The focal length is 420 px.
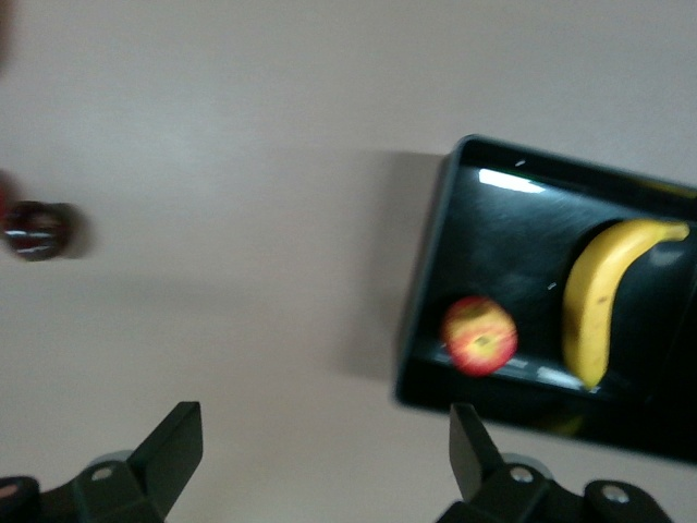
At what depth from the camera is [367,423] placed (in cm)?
49.6

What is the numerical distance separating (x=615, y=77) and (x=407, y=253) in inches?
10.55

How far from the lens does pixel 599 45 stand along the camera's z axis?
0.41 metres

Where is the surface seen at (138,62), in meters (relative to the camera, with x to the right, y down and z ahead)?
(-0.213, -0.204, 0.419)

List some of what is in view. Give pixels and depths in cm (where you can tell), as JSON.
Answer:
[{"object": "dark plum-like fruit", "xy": [35, 229], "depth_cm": 40.6}, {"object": "box", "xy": [430, 274]}]

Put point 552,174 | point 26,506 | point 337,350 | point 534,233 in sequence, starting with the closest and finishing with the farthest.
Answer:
point 26,506
point 552,174
point 534,233
point 337,350

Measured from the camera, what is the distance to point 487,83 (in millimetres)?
417

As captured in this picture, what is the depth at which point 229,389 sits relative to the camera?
490 mm

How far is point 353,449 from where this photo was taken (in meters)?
0.50

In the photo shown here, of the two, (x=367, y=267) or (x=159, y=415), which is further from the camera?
(x=159, y=415)

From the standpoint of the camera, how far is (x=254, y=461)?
1.668 ft

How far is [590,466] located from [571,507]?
1.652ft

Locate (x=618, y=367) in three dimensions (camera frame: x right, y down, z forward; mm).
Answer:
(301, 115, 473)

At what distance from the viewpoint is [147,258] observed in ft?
1.51

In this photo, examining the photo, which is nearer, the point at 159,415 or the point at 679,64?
the point at 679,64

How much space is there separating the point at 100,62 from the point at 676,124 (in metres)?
0.58

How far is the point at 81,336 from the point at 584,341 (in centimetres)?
55.0

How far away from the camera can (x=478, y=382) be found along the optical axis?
1.504 ft
